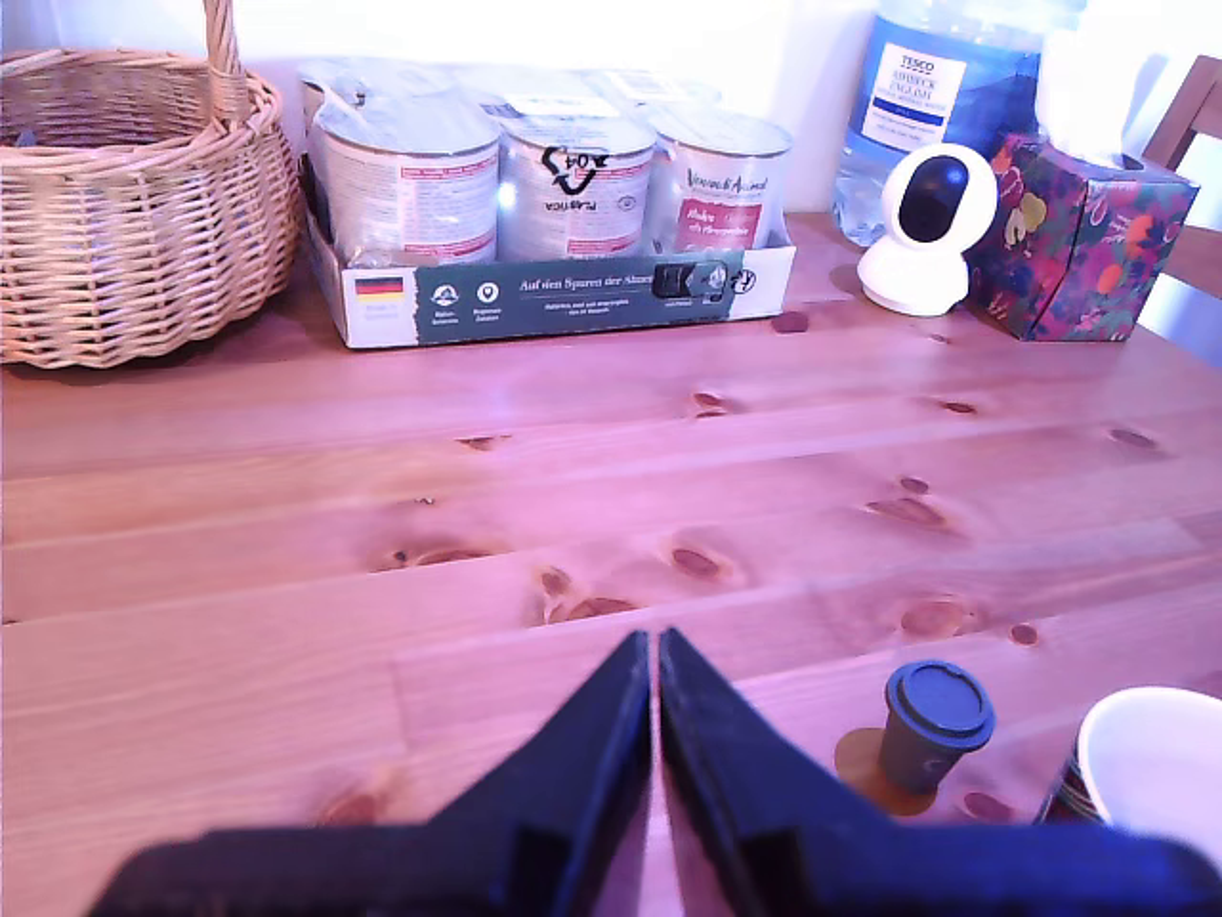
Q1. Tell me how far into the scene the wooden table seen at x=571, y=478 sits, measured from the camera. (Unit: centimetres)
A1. It's 44.6cm away.

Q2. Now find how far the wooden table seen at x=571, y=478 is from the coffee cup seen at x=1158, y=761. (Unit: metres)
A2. About 0.271m, straight-line.

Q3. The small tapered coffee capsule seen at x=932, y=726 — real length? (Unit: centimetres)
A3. 4.8cm.

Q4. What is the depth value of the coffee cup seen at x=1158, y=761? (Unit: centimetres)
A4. It's roughly 27.8cm from the lens.

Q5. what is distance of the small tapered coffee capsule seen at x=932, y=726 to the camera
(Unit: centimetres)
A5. Somewhere near 29.5cm.

